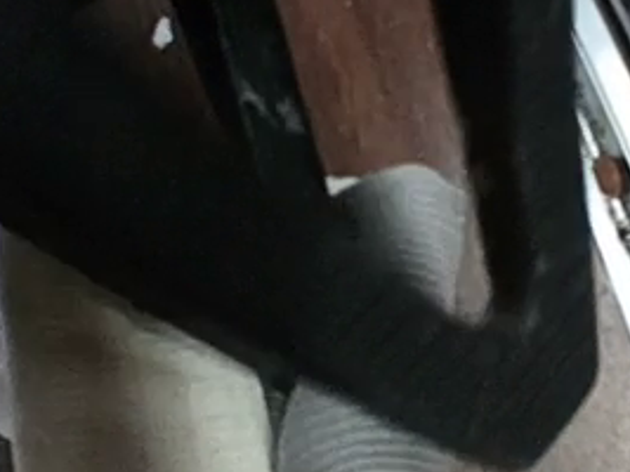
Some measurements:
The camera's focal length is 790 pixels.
Query: Compute the norm of the vector from point x=364, y=310 to point x=343, y=433.
A. 1.7 in
B. 2.9 in
C. 0.9 in
Result: A.
Query: camera distance: point x=499, y=128 less than point x=343, y=433?
A. No
B. Yes
Result: B.
Query: From the camera's point of view, which is nearer: point x=246, y=293 or point x=15, y=272?
A. point x=15, y=272
B. point x=246, y=293
Result: B.
Query: From this vantage point, how far off is point x=628, y=109?
A. 6.2 in
B. 10.2 in
Result: A.
Query: Find the depth of point x=369, y=76.
A. 26.9 in
B. 5.8 in
C. 12.5 in
Result: B.
Query: Now find how far point x=628, y=109 is from point x=369, y=76.
A. 1.1 in
B. 2.2 in
C. 0.5 in
Result: B.
Query: How distant is point x=499, y=128 from point x=246, y=293?
A. 1.7 in
B. 2.7 in
C. 1.1 in
Result: C.
Query: Give me the depth of point x=364, y=310.
A. 1.3 in
B. 3.8 in
C. 2.2 in
Result: C.
